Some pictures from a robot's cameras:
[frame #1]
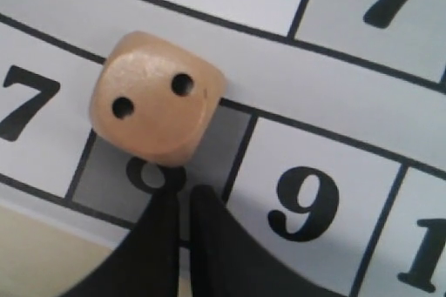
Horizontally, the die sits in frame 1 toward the left.
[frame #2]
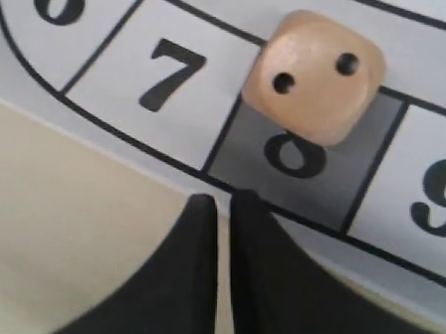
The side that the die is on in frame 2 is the right.
